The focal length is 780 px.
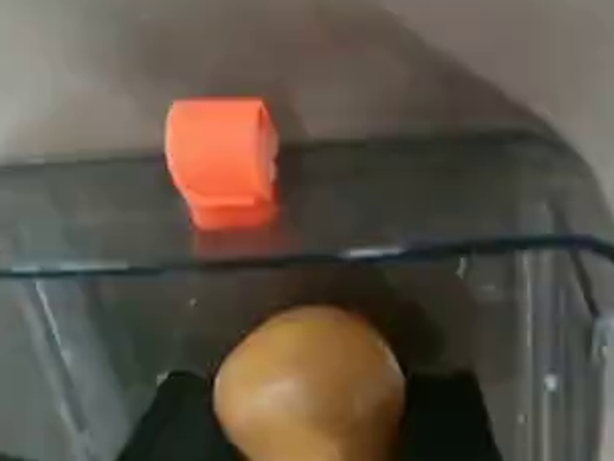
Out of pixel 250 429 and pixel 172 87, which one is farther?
pixel 172 87

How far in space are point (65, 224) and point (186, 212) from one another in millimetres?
22

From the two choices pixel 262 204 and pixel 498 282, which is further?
pixel 498 282

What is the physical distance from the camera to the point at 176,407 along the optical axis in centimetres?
13.5

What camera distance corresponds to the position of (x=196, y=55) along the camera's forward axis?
0.145 meters

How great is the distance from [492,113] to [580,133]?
0.056ft

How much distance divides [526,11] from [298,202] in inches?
2.03

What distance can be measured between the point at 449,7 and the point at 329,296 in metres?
0.068

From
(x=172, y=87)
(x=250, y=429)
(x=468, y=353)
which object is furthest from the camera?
(x=468, y=353)

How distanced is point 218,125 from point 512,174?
0.053 meters

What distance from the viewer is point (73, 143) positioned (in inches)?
6.27

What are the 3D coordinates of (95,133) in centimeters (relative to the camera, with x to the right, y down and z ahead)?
(-4.2, -1.9, 15.7)

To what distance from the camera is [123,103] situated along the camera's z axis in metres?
0.153

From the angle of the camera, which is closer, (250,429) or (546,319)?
(250,429)

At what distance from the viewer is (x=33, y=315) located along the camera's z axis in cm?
18.3

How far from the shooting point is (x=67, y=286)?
0.180 meters

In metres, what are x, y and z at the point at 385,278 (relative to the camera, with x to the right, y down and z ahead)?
(0.017, 0.010, 0.165)

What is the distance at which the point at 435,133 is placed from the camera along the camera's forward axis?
0.146 metres

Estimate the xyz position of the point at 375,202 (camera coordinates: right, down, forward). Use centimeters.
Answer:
(1.2, -0.5, 13.2)

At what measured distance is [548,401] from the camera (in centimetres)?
17.7

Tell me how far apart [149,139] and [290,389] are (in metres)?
0.060

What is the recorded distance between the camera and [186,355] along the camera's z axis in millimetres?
185

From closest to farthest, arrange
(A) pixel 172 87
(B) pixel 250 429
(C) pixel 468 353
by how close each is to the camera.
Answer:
(B) pixel 250 429
(A) pixel 172 87
(C) pixel 468 353
